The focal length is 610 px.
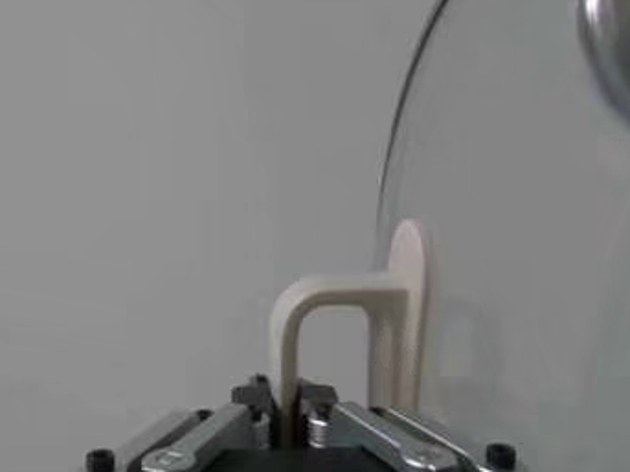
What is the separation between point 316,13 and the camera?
56.0 cm

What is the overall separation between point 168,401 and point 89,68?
0.357m

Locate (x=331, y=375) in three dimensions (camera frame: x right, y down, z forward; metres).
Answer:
(0.015, 0.143, 0.624)

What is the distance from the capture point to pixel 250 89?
576 mm

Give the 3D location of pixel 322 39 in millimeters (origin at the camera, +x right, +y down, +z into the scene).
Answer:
(5, -181, 563)

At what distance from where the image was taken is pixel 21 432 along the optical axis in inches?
26.09

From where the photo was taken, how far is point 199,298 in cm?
61.7

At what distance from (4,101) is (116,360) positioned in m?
0.299

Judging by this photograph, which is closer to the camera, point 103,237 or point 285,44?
point 285,44

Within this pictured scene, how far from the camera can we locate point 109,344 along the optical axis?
63.5 centimetres

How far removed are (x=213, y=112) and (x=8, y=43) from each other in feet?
0.748

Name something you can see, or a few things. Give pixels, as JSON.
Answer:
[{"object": "glass", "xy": [537, 276]}]

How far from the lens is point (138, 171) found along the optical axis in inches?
23.66

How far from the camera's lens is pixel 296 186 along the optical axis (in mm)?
589

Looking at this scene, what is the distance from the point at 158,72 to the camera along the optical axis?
58.1cm

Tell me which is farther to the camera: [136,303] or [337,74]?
[136,303]

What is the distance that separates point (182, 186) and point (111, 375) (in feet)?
0.743
